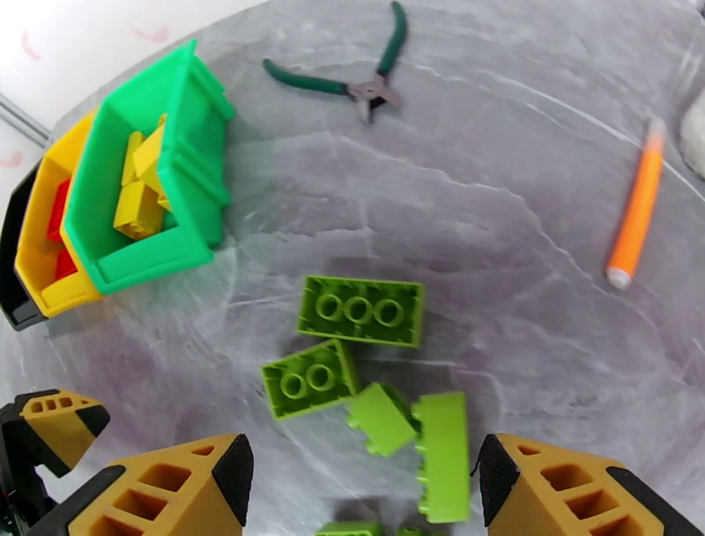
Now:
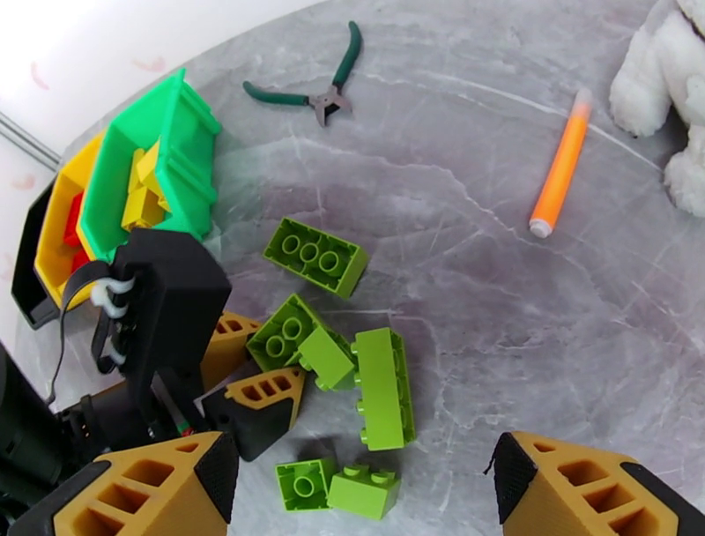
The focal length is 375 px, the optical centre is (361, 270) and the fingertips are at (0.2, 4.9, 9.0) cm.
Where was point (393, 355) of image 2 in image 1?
[464, 424]
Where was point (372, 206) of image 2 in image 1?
[430, 232]
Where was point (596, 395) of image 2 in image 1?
[649, 454]
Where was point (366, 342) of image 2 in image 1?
[433, 408]
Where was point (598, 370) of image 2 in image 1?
[654, 430]
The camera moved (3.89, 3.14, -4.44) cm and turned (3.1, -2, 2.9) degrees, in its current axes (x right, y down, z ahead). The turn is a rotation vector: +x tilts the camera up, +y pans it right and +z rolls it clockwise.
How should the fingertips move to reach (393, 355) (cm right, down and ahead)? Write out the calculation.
Same point in image 1: (464, 424)
Lens distortion: too large to triangulate
Depth by eye ≈ 19.1 cm
Right of the camera = (x - centre x) · depth / focal length = (393 - 361) · 19.1 / 375 = 1.6 cm
Down from the camera = (y - centre y) · depth / focal length = (355 - 270) · 19.1 / 375 = 4.3 cm
From the fingertips = (right, down, depth) - fingertips = (1.6, 4.3, 19.1) - (0.2, 4.9, 9.0) = (1.4, -0.6, 10.1) cm
Between the fingers? no
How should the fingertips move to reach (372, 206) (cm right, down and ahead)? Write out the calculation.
Same point in image 1: (430, 232)
Lens distortion: small
With the camera's turn undone = (430, 232) rotated by (-3.1, 2, -2.9) degrees = (442, 248)
Shift in x = 442 - 372 = 70 px
Pixels from centre = 442 - 361 = 81 px
Depth = (focal length · move right - pixels from centre · move ahead) / shift = (375 · 3.89 - 81 · (-4.44)) / 70 = (1458.75 - (-359.64)) / 70 = 1818.39 / 70 = 26.0 cm
Right of the camera = (x - centre x) · depth / focal length = (372 - 361) · 26.0 / 375 = 0.8 cm
Down from the camera = (y - centre y) · depth / focal length = (206 - 270) · 26.0 / 375 = -4.4 cm
From the fingertips = (right, down, depth) - fingertips = (0.8, -4.4, 26.0) - (0.2, 4.9, 9.0) = (0.6, -9.3, 17.0) cm
Between the fingers? no
